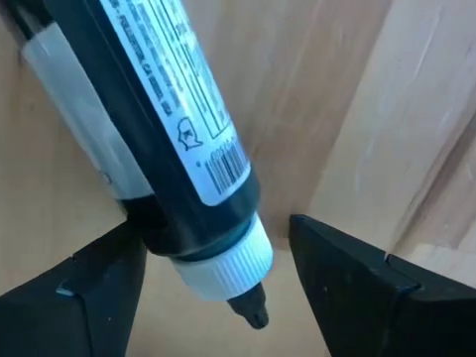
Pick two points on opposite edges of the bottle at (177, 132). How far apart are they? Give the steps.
Actual size: about 3.1 cm
Edge pixels: (107, 177), (223, 104)
Apparent size = sqrt((223 - 107)^2 + (177 - 104)^2) = 137 px
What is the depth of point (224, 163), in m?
0.07
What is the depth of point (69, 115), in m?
0.07
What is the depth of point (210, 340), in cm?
13.2
